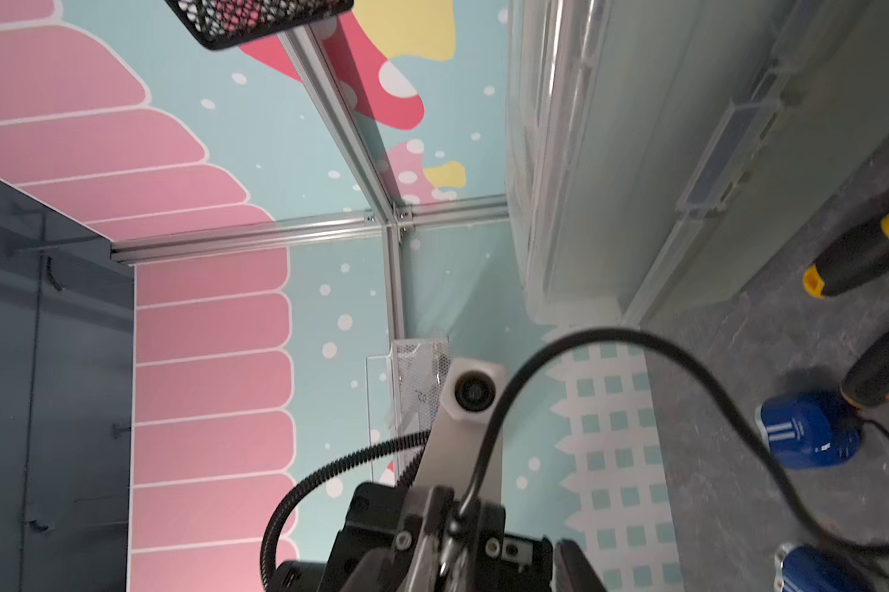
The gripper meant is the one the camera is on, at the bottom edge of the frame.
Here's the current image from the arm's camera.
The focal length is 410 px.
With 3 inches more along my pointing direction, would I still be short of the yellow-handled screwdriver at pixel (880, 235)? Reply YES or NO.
YES
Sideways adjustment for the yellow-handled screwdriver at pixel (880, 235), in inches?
9.6 inches to the right
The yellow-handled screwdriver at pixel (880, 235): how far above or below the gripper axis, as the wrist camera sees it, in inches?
1.5 inches up
